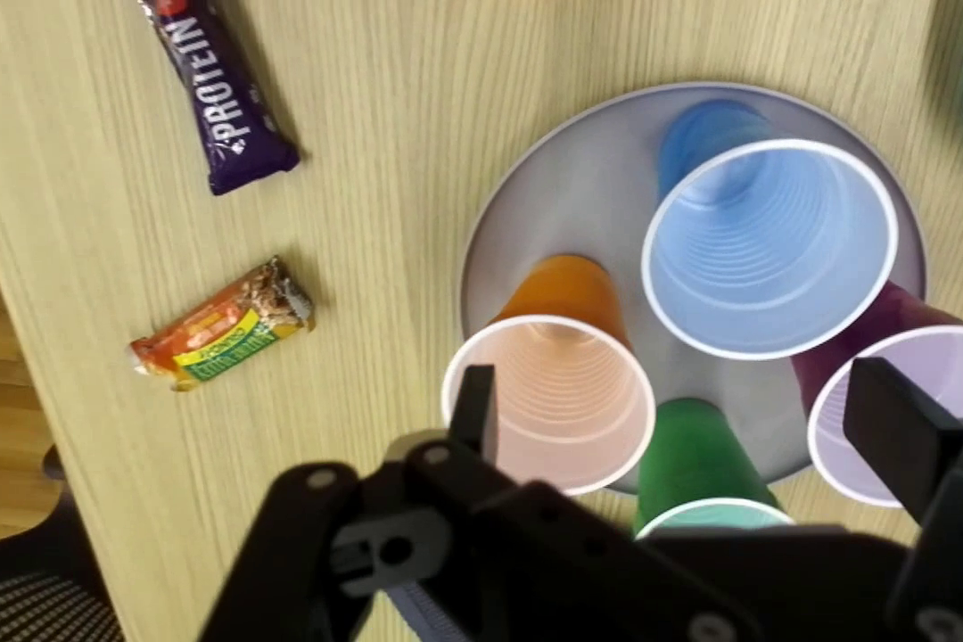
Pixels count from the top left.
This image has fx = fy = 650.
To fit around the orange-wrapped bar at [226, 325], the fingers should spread 4.2 centimetres.
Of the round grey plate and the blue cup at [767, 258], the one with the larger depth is the round grey plate.
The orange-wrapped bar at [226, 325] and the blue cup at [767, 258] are 30.8 centimetres apart.
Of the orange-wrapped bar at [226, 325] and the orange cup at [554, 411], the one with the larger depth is the orange-wrapped bar.
